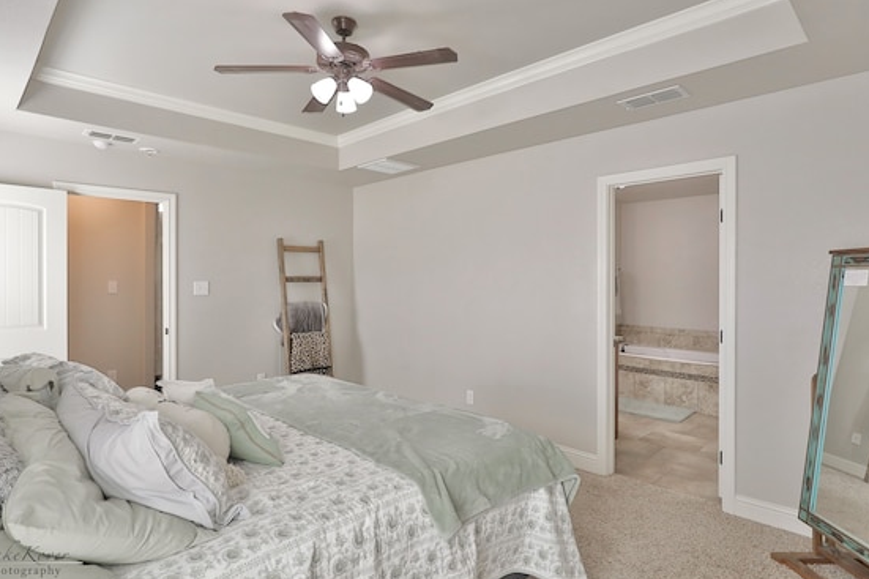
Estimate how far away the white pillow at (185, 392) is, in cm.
224.6
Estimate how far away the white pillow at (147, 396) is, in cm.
201.8
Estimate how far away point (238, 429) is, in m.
1.886
